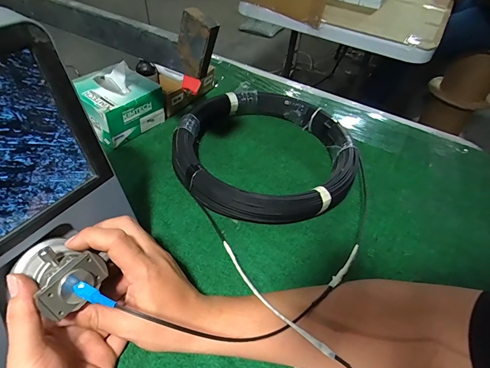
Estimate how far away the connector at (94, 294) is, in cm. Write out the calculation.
Edge pixels: (74, 285), (114, 307)
Actual span ≈ 3.6 cm
Span in the image = √((114 - 74)² + (307 - 285)²) = 46 px
Focal length ≈ 310 px
Depth = focal length · actual span / span in the image = 310 · 3.6 / 46 = 24.3 cm
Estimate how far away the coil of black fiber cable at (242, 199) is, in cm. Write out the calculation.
Edge pixels: (171, 156), (358, 156)
Actual span ≈ 31.4 cm
Span in the image = 358 - 171 = 187 px
Depth = focal length · actual span / span in the image = 310 · 31.4 / 187 = 52.1 cm
